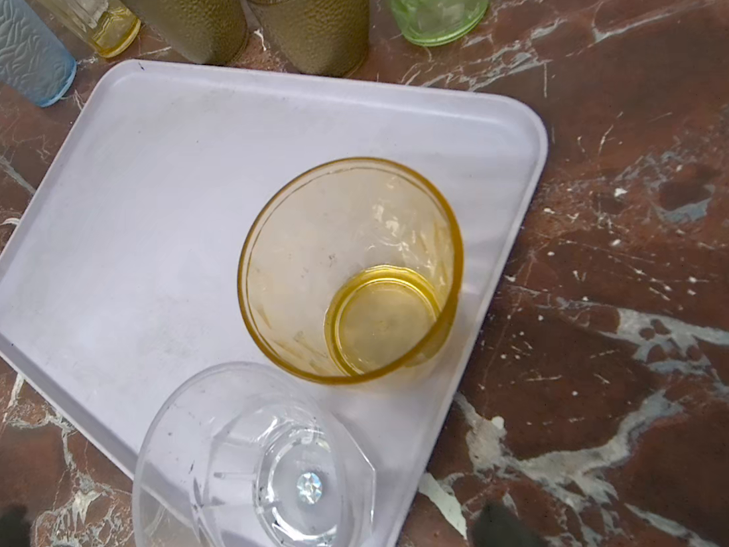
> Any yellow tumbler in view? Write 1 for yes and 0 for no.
1
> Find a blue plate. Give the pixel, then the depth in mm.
I don't see any blue plate in this image.
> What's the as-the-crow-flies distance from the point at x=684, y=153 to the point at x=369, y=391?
Around 181 millimeters.
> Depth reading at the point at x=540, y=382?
It's about 232 millimeters away.
